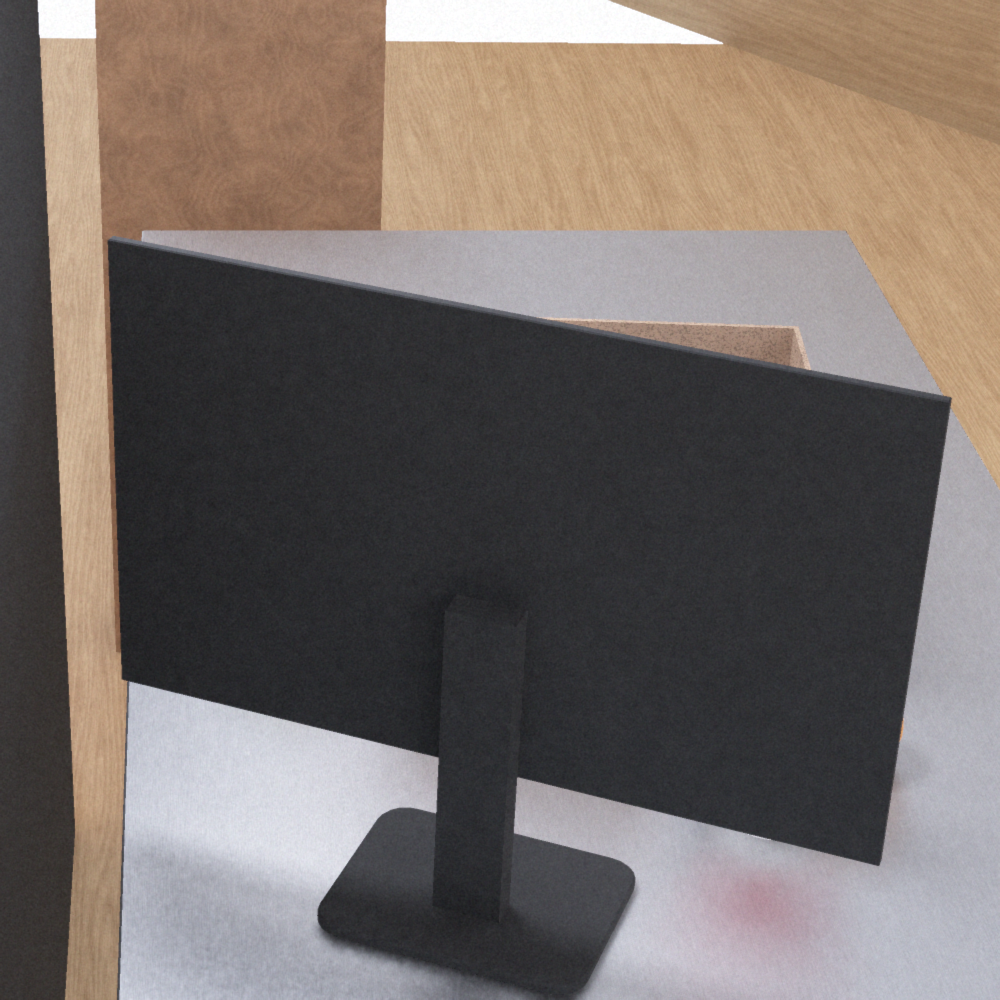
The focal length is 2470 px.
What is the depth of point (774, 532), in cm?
170.4
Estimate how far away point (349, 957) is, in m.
1.88
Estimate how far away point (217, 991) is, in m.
1.84
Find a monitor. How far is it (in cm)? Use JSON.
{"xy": [517, 578], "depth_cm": 179.4}
